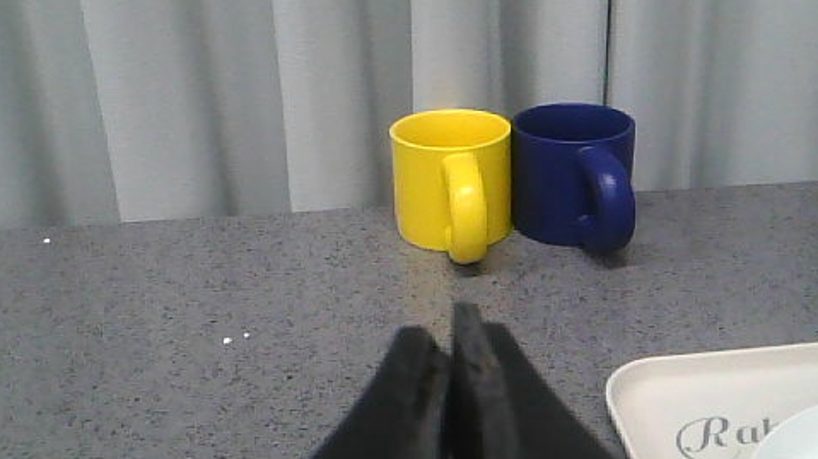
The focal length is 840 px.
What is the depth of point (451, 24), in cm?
62.6
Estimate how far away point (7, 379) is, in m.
0.483
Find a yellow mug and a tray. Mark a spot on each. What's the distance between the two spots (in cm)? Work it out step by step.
Yellow mug: at (451, 152), depth ≈ 56.9 cm
Tray: at (690, 415), depth ≈ 42.4 cm
Gap across the image ≈ 18.4 cm
Depth gap = 56.9 - 42.4 = 14.5 cm
Straight-line distance = √(gap across the image² + depth gap²) = √(18.4² + 14.5²) = 23.4 cm
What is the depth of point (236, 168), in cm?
69.1
